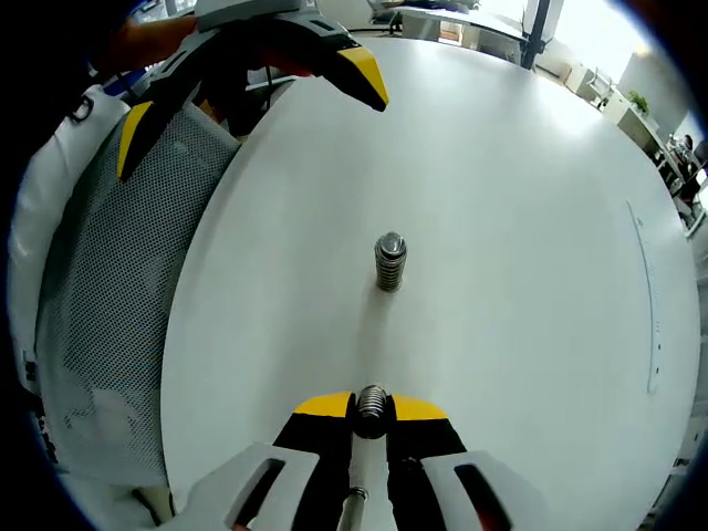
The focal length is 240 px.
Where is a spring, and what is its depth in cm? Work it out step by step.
Position in the image: (389, 260)
Edge pixels: (375, 261), (405, 261)
Apparent size = 405 - 375 = 30 px
Physical size ~ 1.5 cm
Distance from the camera = focal length * physical size / apparent size = 240 * 1.5 / 30 = 12.0 cm
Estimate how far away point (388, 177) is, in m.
0.188
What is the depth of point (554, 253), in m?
0.159
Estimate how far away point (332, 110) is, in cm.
22.5
